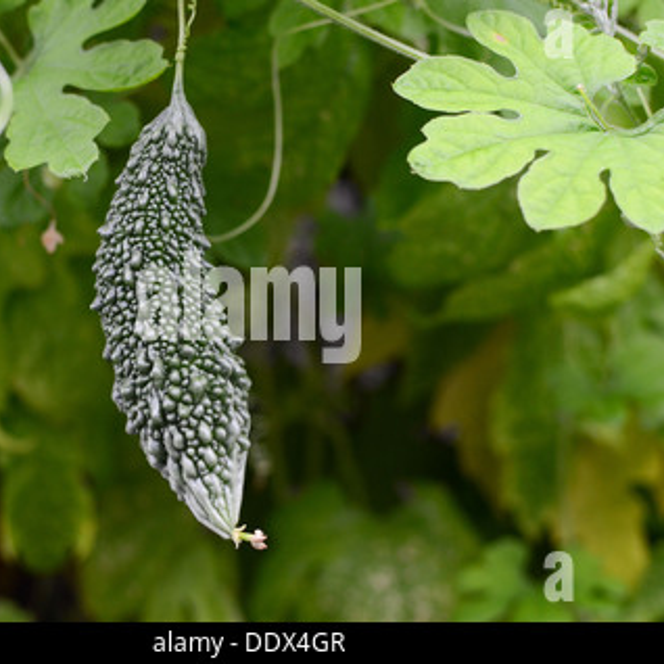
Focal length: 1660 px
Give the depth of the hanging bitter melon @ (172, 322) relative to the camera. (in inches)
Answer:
About 24 inches.
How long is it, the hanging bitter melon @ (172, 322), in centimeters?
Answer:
Roughly 17 centimeters.
